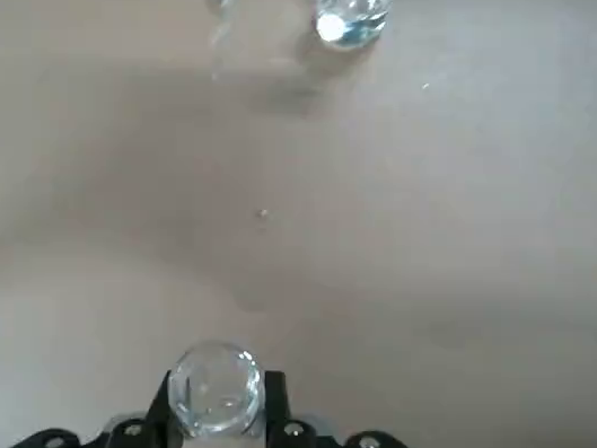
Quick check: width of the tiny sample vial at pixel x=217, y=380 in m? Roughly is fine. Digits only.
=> 0.03
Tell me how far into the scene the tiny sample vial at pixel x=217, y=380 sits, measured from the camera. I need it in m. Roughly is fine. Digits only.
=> 0.13
